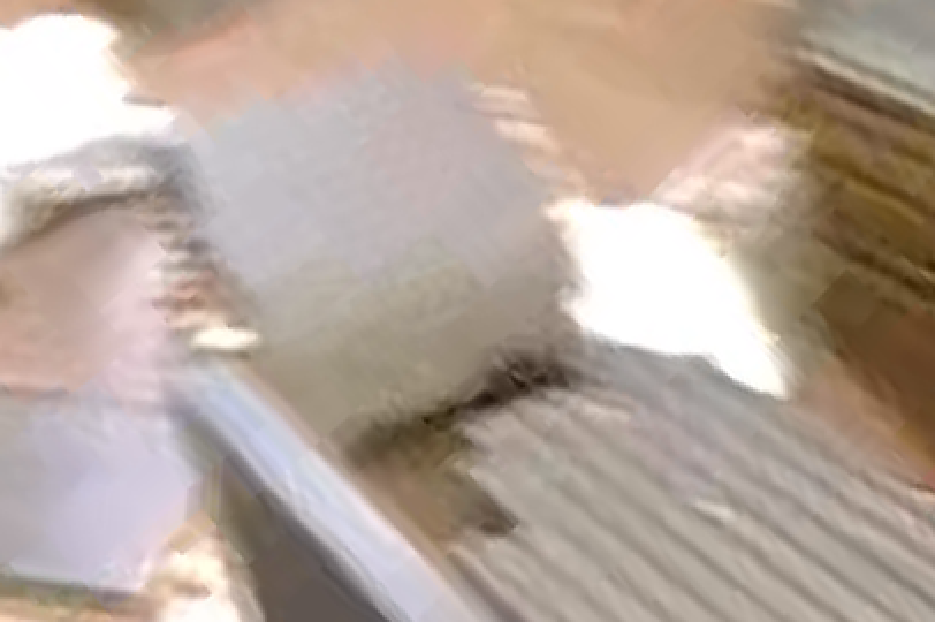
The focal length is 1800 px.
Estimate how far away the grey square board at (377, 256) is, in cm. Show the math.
Opposite edges: (326, 79), (451, 408)
Real span ~ 16.0 cm
Span in pixels = sqrt((451 - 326)**2 + (408 - 79)**2) = 352 px
Distance from the camera = focal length * real span / span in pixels = 1800 * 16.0 / 352 = 81.8 cm
